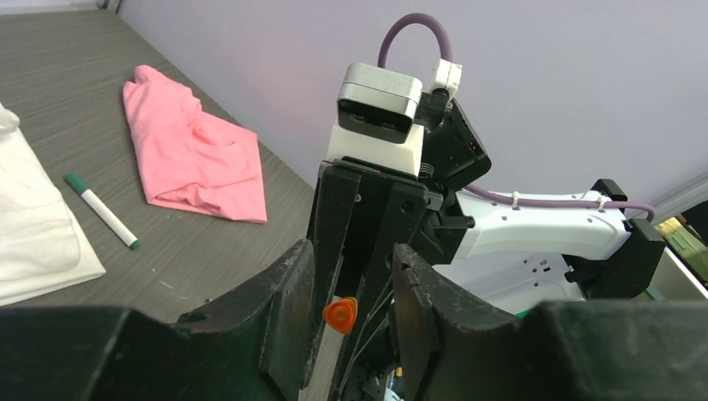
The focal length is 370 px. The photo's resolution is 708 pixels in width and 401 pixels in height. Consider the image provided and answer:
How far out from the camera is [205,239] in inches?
21.10

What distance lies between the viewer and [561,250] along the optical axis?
0.381m

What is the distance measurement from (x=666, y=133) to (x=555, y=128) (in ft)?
0.568

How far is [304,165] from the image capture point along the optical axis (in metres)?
0.791

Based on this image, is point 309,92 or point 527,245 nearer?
point 527,245

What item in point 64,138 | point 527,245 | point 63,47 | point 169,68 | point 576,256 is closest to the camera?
point 527,245

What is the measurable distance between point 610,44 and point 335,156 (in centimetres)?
57.5

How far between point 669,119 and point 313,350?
27.80 inches

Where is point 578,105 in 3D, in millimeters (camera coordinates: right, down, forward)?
(382, -161, 622)

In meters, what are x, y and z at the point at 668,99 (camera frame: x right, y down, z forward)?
(0.507, -0.163, 0.587)

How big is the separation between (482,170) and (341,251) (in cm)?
15.0

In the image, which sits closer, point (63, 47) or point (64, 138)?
point (64, 138)

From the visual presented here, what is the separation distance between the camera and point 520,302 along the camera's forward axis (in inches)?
18.06

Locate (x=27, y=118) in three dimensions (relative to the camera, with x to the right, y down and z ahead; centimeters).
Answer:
(-41.3, -10.4, 46.7)

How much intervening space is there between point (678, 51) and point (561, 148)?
20.9 centimetres

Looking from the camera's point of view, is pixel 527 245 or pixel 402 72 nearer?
pixel 527 245

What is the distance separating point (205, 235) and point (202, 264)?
0.049 meters

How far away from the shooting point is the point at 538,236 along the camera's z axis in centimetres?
36.6

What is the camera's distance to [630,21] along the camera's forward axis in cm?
55.1

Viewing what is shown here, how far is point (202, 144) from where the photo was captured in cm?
62.0

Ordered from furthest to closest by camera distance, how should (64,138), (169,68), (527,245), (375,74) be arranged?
(169,68) > (64,138) > (527,245) > (375,74)

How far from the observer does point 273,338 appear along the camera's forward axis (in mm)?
76

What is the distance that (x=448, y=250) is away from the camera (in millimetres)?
346
